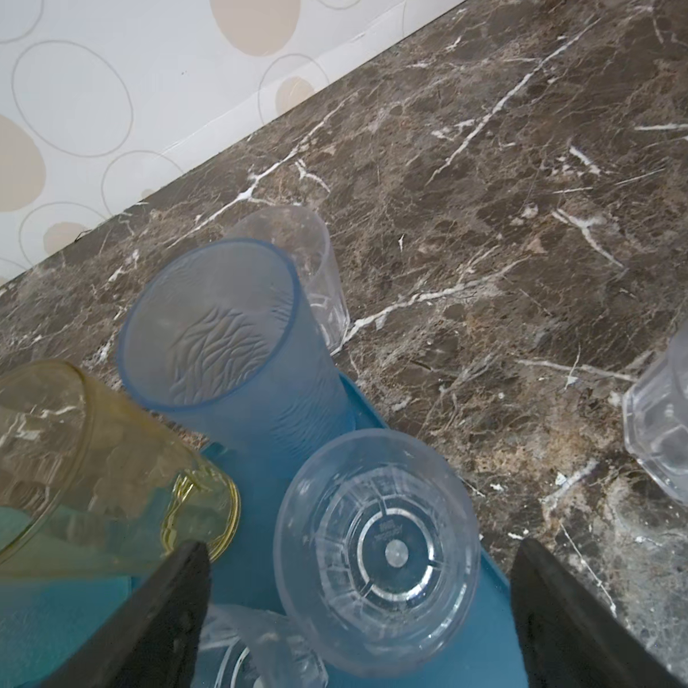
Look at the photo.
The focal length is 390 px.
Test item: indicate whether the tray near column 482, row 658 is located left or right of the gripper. right
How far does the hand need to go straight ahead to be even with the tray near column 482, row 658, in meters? 0.05
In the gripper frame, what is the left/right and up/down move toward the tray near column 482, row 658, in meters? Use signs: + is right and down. (0.07, 0.14)
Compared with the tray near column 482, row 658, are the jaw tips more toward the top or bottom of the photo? top
